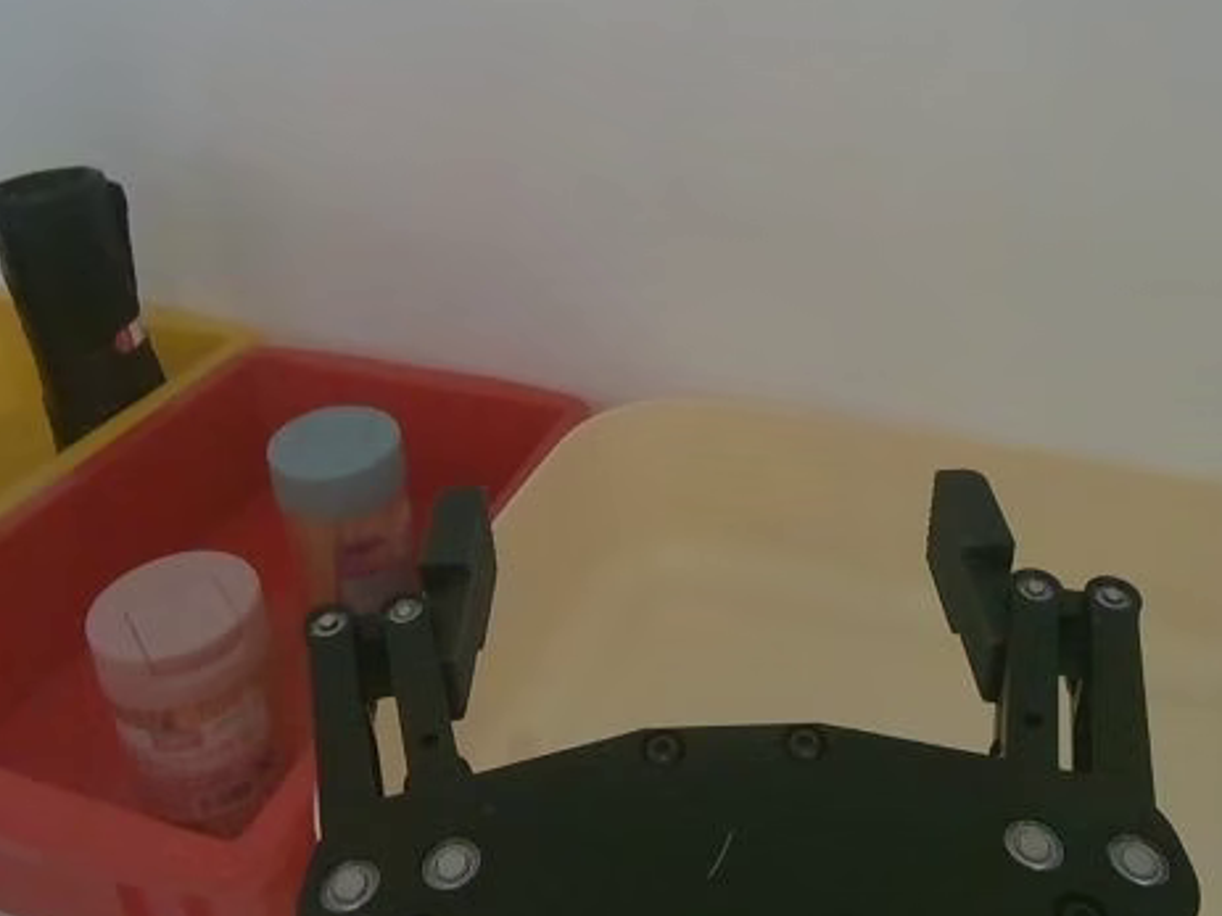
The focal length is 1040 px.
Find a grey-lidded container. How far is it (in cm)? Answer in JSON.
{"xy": [339, 460], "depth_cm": 38.3}
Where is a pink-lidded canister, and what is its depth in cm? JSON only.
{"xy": [180, 640], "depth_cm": 30.0}
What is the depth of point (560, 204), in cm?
44.2
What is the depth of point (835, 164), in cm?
39.0
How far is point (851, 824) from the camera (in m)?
0.107
